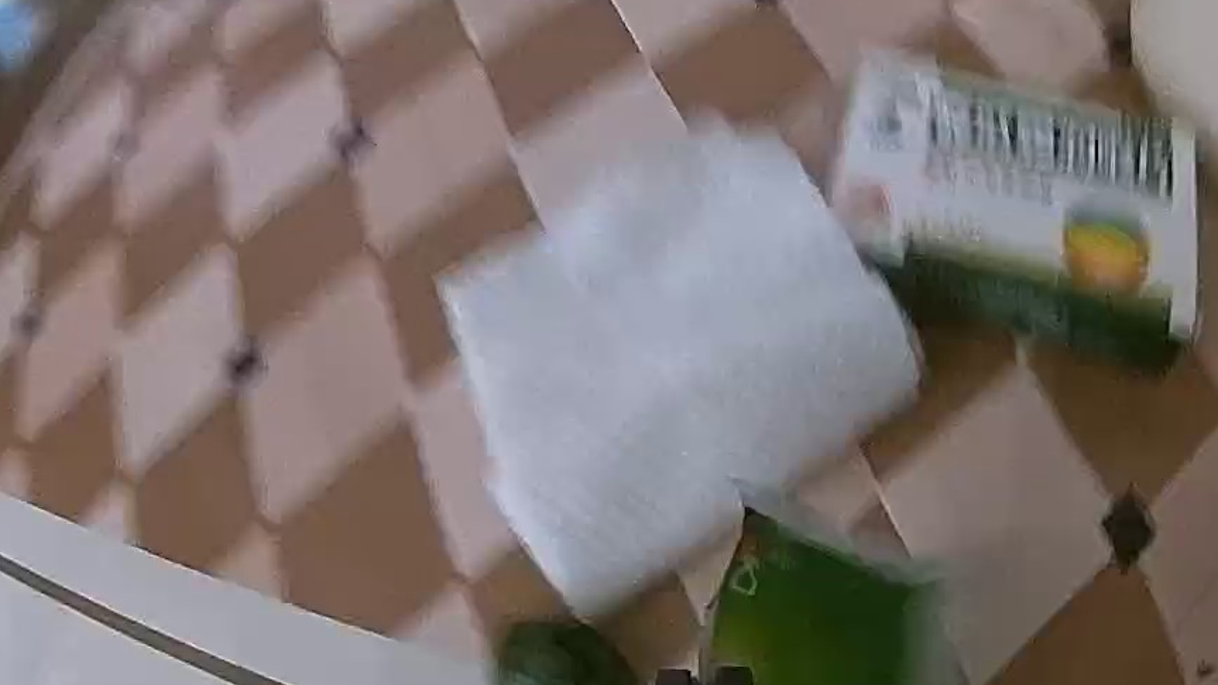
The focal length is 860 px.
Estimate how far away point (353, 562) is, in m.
0.213
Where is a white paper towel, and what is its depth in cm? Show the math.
Location: (690, 339)
Endpoints: (491, 468), (842, 228)
Size in pixels = √((842 − 491)² + (468 − 228)²) = 425 px
Real size ≈ 10.4 cm
Depth = focal length × real size ÷ size in pixels = 860 × 10.4 ÷ 425 = 21.0 cm
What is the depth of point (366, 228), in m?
0.250
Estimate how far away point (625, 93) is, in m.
0.256
